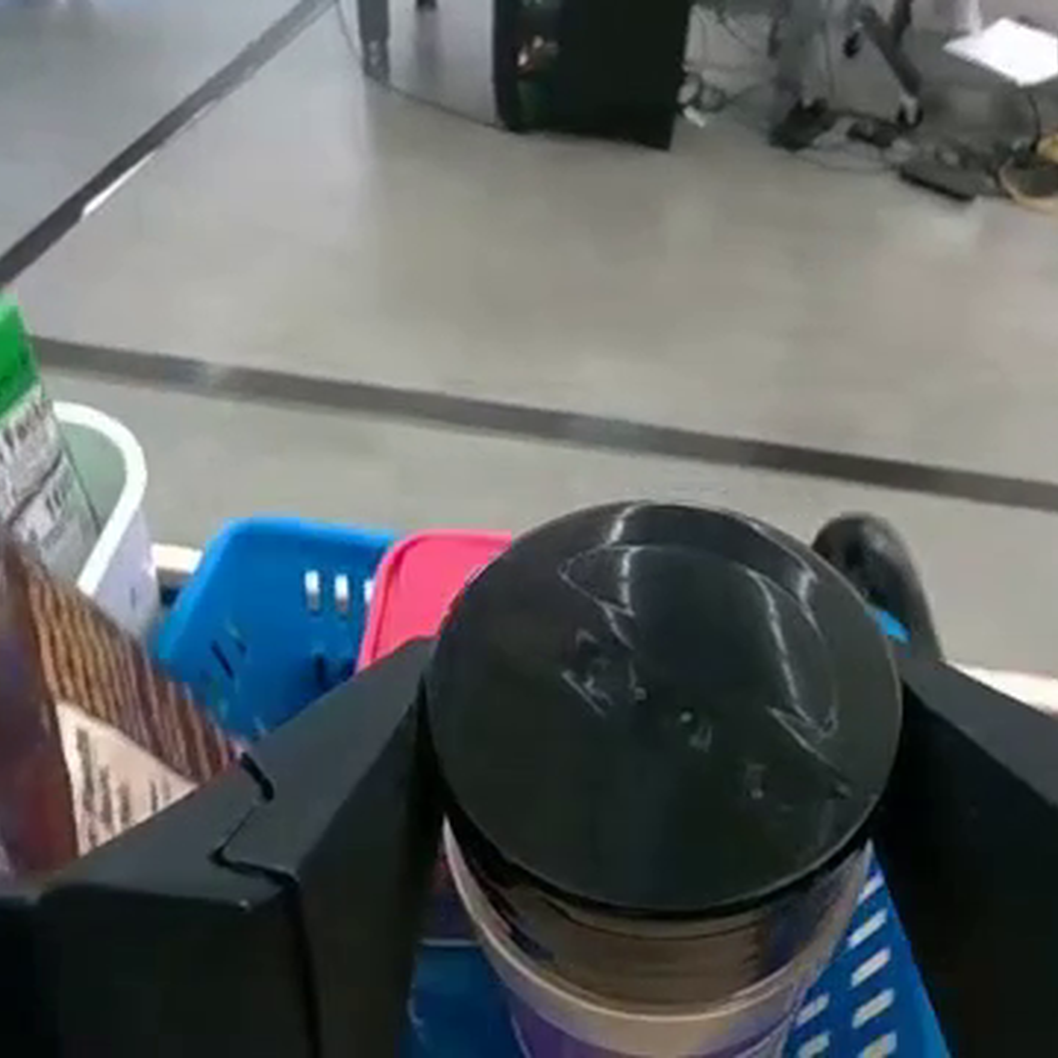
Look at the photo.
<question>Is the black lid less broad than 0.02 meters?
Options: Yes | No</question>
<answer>No</answer>
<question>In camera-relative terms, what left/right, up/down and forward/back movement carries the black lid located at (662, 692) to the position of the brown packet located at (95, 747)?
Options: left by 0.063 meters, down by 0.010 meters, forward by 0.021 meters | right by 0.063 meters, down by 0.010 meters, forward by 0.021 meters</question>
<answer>left by 0.063 meters, down by 0.010 meters, forward by 0.021 meters</answer>
